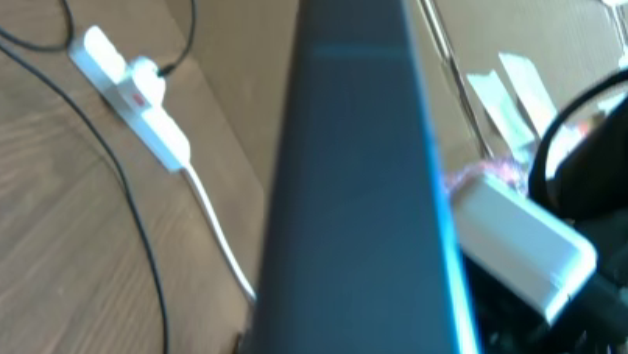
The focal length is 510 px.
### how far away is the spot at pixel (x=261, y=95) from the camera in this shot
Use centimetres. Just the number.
98.9

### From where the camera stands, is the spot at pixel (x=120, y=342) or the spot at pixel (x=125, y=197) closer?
spot at pixel (x=120, y=342)

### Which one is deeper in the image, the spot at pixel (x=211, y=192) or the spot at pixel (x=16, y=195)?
spot at pixel (x=211, y=192)

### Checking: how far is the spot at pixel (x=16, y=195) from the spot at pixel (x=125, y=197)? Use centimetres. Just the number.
15.3

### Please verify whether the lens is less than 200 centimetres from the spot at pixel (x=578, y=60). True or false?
True

